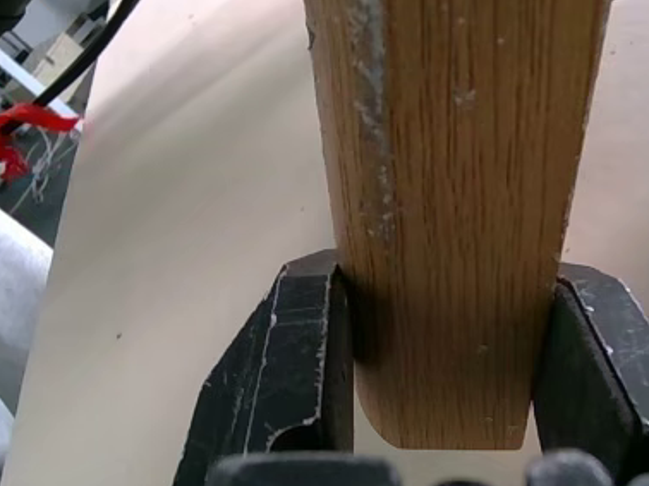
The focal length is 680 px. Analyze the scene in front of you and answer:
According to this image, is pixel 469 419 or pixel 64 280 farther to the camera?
pixel 64 280

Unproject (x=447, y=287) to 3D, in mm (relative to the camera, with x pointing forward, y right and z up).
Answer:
(84, 15, -6)

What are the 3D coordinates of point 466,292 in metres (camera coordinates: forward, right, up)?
(0.084, 0.018, -0.006)

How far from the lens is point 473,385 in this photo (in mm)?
96

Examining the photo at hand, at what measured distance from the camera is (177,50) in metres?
0.362

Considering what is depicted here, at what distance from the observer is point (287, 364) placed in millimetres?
70

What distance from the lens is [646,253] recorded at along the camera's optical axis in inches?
4.63

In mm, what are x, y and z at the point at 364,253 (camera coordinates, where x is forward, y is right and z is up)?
(84, 5, -1)

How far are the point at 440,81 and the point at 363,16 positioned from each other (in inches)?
0.39

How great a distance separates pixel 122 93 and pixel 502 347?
323 mm

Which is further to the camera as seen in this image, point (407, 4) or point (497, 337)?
point (497, 337)

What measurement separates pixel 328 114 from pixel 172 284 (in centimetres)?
16.8

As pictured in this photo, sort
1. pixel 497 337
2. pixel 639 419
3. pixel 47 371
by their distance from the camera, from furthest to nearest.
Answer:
pixel 47 371 → pixel 497 337 → pixel 639 419

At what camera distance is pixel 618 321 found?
7.8 centimetres

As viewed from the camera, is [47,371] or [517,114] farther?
[47,371]

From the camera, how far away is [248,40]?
31.6 cm

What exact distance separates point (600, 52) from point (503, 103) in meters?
0.011

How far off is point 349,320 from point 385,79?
3.4 cm

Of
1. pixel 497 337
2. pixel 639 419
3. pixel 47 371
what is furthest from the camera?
pixel 47 371

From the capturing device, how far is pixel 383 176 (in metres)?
0.076

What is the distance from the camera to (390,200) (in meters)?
0.078

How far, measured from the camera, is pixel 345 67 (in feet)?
0.235
